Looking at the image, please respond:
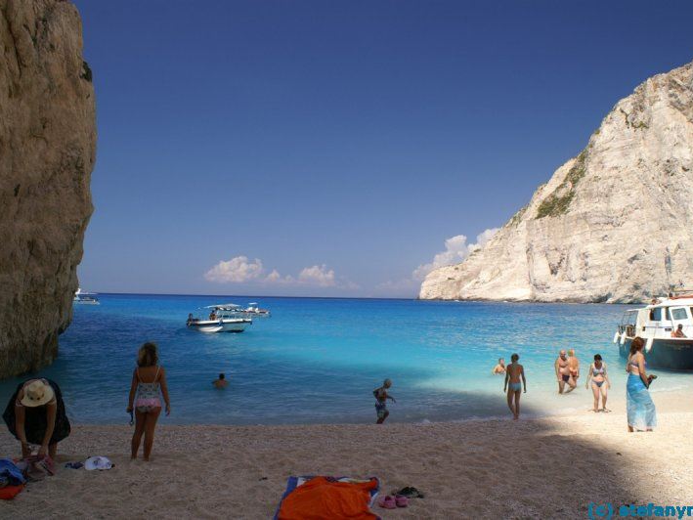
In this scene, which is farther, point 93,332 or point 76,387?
point 93,332

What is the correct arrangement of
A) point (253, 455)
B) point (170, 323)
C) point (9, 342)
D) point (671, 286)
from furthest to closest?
1. point (671, 286)
2. point (170, 323)
3. point (9, 342)
4. point (253, 455)

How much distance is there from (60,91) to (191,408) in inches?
443

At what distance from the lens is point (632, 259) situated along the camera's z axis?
7235cm

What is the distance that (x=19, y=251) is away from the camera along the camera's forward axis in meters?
14.4

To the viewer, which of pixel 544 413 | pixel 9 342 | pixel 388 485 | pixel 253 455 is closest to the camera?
pixel 388 485

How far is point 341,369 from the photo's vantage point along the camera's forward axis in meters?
19.9

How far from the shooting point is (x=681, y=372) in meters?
17.9

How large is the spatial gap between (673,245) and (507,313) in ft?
84.4

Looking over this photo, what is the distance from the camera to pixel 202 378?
57.1 feet

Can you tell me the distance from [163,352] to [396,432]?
67.8 ft

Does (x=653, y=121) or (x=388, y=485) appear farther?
(x=653, y=121)

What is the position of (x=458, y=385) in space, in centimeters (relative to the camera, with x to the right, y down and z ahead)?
(398, 444, 1595)

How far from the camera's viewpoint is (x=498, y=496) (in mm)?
5250

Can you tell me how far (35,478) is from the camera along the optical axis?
5.67 meters

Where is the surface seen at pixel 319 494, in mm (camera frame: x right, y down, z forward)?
(-286, 2477, 4810)

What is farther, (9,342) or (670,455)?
(9,342)

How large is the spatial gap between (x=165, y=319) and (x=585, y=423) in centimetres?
5917

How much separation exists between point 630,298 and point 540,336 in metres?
52.2

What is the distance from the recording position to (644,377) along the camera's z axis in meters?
8.33

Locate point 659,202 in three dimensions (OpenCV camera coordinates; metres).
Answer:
(47.24, -8.63, 67.32)

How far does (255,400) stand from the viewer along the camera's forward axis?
13.9 meters

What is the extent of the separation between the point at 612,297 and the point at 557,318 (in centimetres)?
3207
